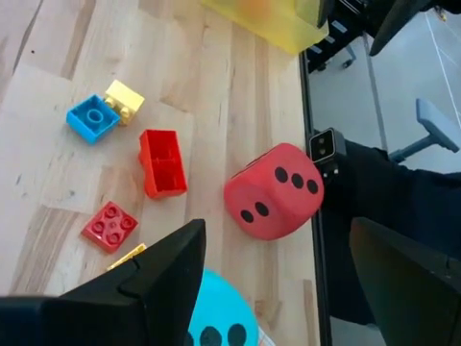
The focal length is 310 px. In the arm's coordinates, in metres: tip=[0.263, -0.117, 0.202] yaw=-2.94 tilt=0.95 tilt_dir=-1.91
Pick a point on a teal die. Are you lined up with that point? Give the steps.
Teal die: pixel (217, 322)
Going straight down, the gripper lands at: (121, 279)
Offset right in the picture ~ 0.054 m
Offset up in the picture ~ -0.032 m
Picture right, in the arm's axes = (cos(yaw), sin(yaw)) = (cos(-2.94), sin(-2.94)) = (-0.980, -0.200)
Picture up, in the arm's axes = (-sin(yaw), cos(yaw)) = (0.200, -0.980)
Move = offset right * picture right + offset up * picture up = 0.054 * (-0.980, -0.200) + (-0.032) * (0.200, -0.980) = (-0.059, 0.021) m
New position = tip + move = (0.263, -0.117) + (-0.059, 0.021) = (0.204, -0.096) m
Distance to move = sqrt((-0.059)**2 + 0.021**2) = 0.063 m
Lined up (within 0.02 m)? 0.063 >= 0.02, so no
